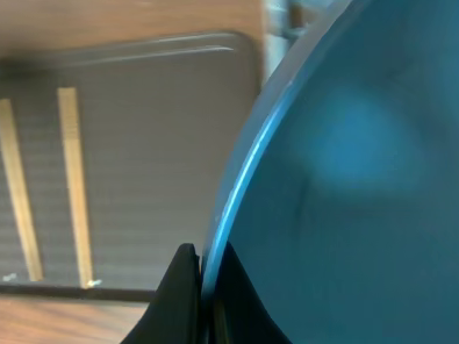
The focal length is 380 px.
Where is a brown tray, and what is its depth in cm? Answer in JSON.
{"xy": [166, 88], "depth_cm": 44.7}
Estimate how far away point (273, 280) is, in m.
0.118
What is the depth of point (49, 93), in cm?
48.5
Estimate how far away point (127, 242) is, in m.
0.388
